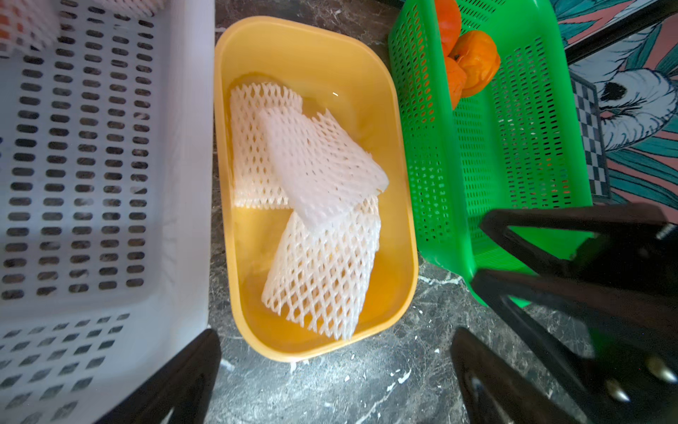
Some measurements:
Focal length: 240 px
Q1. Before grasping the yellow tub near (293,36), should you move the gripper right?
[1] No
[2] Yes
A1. [1]

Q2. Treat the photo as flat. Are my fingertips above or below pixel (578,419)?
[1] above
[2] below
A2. [1]

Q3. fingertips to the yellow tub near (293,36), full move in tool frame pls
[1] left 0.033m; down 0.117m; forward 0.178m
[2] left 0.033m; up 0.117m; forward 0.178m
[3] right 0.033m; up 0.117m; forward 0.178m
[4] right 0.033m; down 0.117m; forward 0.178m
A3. [2]

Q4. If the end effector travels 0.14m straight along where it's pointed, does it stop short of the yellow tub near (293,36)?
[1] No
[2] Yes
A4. [2]

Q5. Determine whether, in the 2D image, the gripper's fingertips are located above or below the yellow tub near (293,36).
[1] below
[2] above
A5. [1]

